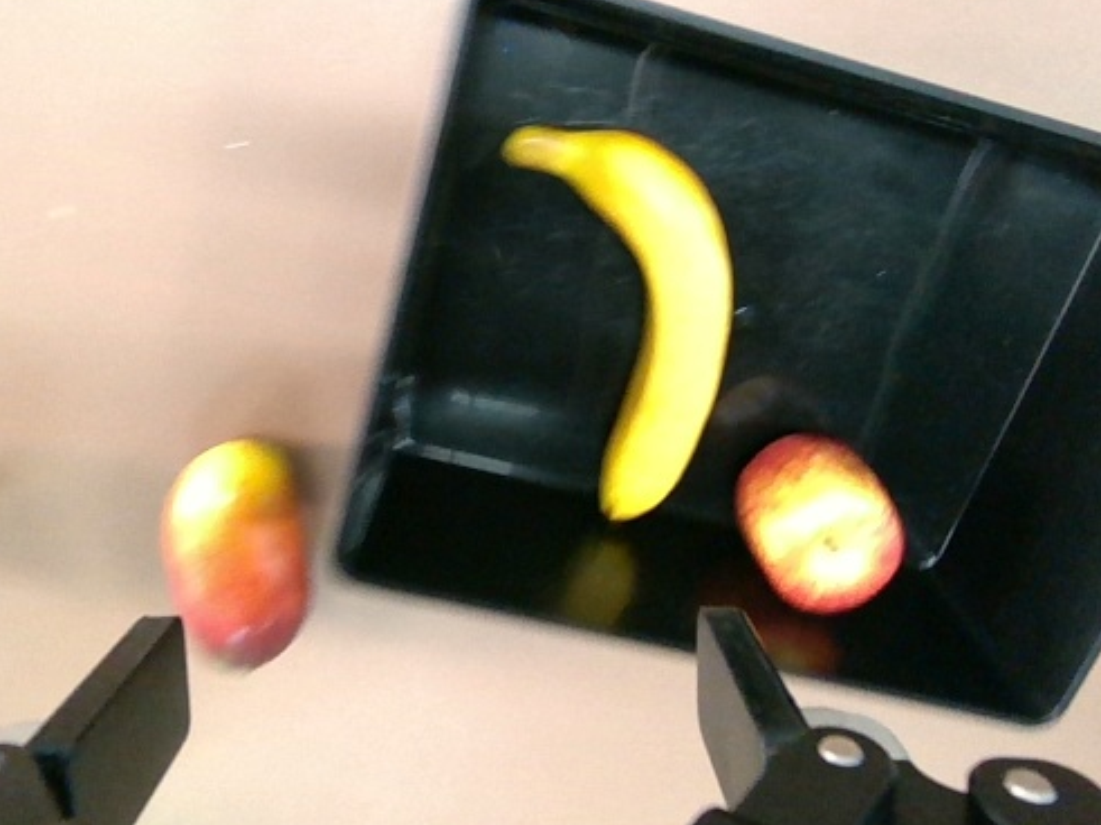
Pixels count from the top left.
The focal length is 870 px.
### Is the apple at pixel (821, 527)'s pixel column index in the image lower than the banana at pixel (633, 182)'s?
no

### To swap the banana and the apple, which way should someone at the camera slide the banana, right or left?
right

